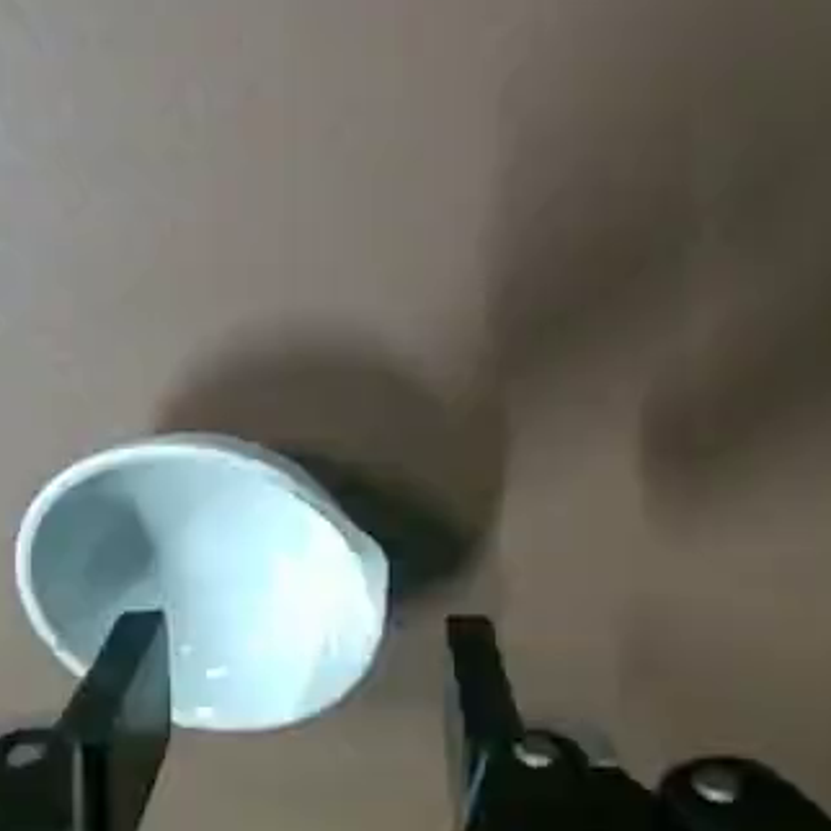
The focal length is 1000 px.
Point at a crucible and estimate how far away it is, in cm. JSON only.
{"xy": [269, 589], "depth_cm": 18.3}
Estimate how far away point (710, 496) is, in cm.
17.4
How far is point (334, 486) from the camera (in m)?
0.184
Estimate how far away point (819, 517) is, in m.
0.173
